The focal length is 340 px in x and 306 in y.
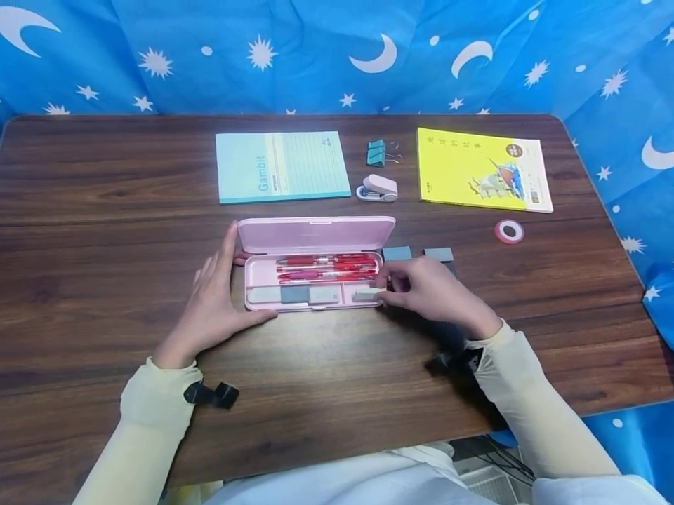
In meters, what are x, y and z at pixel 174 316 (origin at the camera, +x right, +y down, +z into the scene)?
(-0.213, 0.094, 0.438)

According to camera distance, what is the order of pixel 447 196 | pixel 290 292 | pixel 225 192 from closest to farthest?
pixel 290 292
pixel 225 192
pixel 447 196

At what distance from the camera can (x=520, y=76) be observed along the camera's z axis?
60.4 centimetres

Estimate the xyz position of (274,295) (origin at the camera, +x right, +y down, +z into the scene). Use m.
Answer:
(-0.090, 0.068, 0.476)

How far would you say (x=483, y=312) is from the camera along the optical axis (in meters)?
0.39

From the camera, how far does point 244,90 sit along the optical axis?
54.8 centimetres

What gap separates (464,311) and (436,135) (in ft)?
1.30

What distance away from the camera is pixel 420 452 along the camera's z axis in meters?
0.55

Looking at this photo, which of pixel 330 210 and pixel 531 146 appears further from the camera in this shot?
pixel 531 146

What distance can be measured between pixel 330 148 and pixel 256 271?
27.4 cm

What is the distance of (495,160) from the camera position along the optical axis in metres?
0.62

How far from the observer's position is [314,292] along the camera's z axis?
1.543ft

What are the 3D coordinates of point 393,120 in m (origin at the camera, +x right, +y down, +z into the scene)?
(0.106, -0.277, 0.636)

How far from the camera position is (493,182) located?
23.56 inches

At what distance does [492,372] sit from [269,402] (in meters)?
0.27

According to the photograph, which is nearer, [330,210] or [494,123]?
[330,210]

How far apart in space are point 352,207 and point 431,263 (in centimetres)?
18.7

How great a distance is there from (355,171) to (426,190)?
12.6 cm

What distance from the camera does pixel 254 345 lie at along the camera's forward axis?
45.4 centimetres

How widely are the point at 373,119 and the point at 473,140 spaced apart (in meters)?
0.19

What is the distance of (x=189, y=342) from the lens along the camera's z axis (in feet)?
1.26

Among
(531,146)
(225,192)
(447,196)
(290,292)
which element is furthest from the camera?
(531,146)

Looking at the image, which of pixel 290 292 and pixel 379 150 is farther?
pixel 379 150
